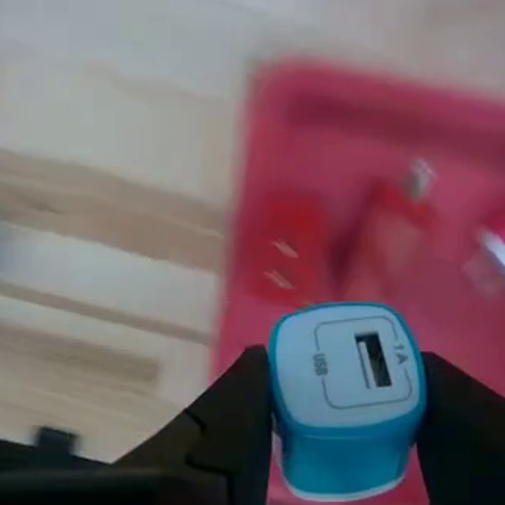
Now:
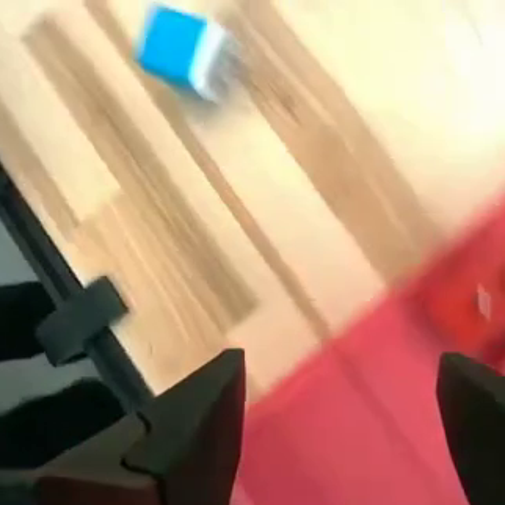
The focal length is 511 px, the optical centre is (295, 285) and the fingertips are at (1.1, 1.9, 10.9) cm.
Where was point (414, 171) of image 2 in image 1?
[179, 182]
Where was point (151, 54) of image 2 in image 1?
out of view
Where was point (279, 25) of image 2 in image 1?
out of view
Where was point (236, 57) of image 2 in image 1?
out of view
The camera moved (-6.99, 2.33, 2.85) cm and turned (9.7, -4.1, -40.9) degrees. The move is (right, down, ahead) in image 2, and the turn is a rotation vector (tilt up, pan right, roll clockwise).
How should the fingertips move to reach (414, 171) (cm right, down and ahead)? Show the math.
Match in image 1: (179, 182)
Lens distortion: small
Without the rotation = (179, 182) rotated by (-9.7, 4.1, 40.9) degrees = (280, 227)
Disparity in x = 280 − 414 = -134 px
Pixels from centre = 280 − 295 = -15 px
Depth = (focal length × move right − pixels from centre × move ahead) ÷ disparity = (511 × (-6.99) − (-15) × 2.85) ÷ (-134) = (-3571.89 − (-42.75)) ÷ (-134) = -3529.14 ÷ (-134) = 26.3 cm
Right of the camera = (x − centre x) × depth ÷ focal length = (414 − 295) × 26.3 ÷ 511 = 6.1 cm
Down from the camera = (y − centre y) × depth ÷ focal length = (171 − 285) × 26.3 ÷ 511 = -5.9 cm
From the fingertips = (right, down, depth) − fingertips = (6.1, -5.9, 26.3) − (1.1, 1.9, 10.9) = (5.0, -7.8, 15.4) cm
If I closed now, would that point be between the fingertips? no
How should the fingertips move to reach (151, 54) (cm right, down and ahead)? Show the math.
Match in image 1: out of view, so can't triangulate
Estimated depth ≈ 24.9 cm
Right of the camera = (x − centre x) × depth ÷ focal length = (151 − 295) × 24.9 ÷ 511 = -7.0 cm
Down from the camera = (y − centre y) × depth ÷ focal length = (54 − 285) × 24.9 ÷ 511 = -11.3 cm
From the fingertips = (right, down, depth) − fingertips = (-7.0, -11.3, 24.9) − (1.1, 1.9, 10.9) = (-8.1, -13.2, 14.0) cm
If I closed now, would that point be between the fingertips? no
